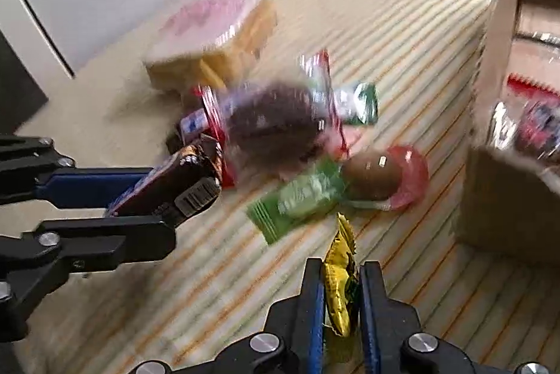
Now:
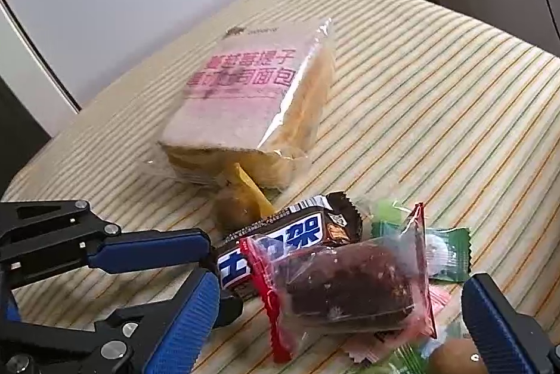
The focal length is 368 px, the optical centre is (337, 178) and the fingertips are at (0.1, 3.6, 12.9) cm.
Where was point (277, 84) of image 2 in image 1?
[232, 12]
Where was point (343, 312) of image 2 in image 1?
[266, 119]
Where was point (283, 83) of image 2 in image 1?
[236, 10]
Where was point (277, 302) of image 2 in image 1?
[223, 136]
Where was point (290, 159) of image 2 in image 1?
[243, 61]
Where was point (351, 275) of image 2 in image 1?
[273, 97]
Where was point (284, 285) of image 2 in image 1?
[227, 120]
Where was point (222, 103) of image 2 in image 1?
[191, 30]
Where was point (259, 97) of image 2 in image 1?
[217, 21]
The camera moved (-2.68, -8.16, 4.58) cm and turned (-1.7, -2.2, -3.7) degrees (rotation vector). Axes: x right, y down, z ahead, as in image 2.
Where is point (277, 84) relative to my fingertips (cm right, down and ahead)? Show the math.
Same point in image 1: (232, 12)
Lens distortion: too large to triangulate
Depth ≈ 19.0 cm
Right of the camera ≈ -3.2 cm
Down from the camera ≈ -5.0 cm
Offset = (right, down, depth) − fingertips = (-3.2, -5.0, 19.0) − (0.1, 3.6, 12.9) = (-3.3, -8.6, 6.1) cm
Would closing now pinch that exact spot? no
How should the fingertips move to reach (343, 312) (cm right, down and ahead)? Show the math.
Same point in image 1: (266, 119)
Lens distortion: small
Without the rotation = (266, 119) rotated by (1.7, 2.2, 3.7) degrees = (284, 104)
Parallax in y = 104 − 312 = -208 px
Pixels from centre = 104 − 178 = -74 px
Depth = (focal length × move down − pixels from centre × move ahead) / parallax = (368 × (-8.16) − (-74) × 4.58) / (-208) = (-3002.88 − (-338.92)) / (-208) = -2663.96 / (-208) = 12.8 cm
Right of the camera = (x − centre x) × depth / focal length = (343 − 337) × 12.8 / 368 = 0.2 cm
Down from the camera = (y − centre y) × depth / focal length = (312 − 178) × 12.8 / 368 = 4.7 cm
Offset = (right, down, depth) − fingertips = (0.2, 4.7, 12.8) − (0.1, 3.6, 12.9) = (0.1, 1.1, -0.1) cm
Would closing now pinch that exact spot? maybe
